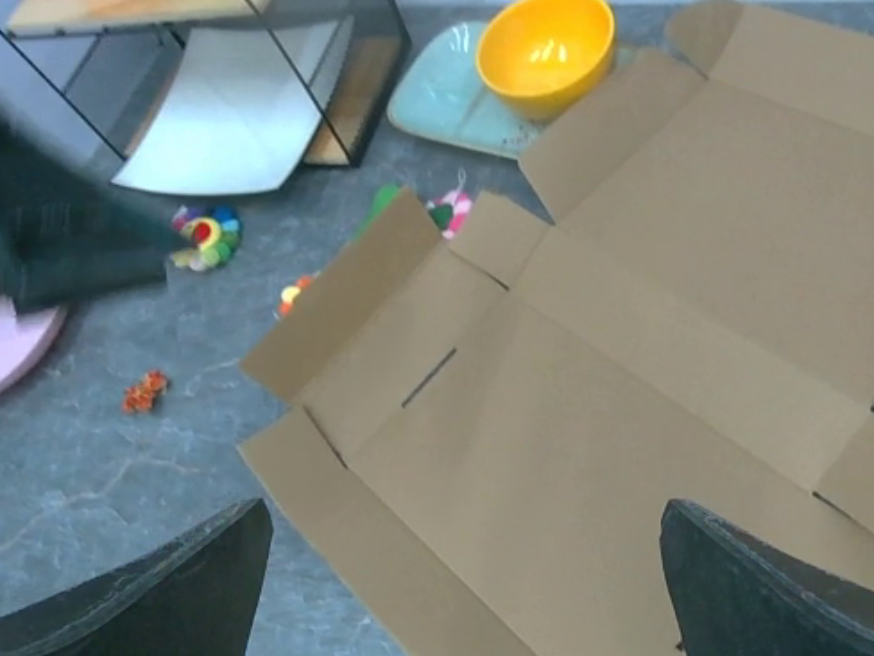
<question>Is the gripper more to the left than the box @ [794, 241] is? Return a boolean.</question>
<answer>true</answer>
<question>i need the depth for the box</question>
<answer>approximately 487 mm</answer>
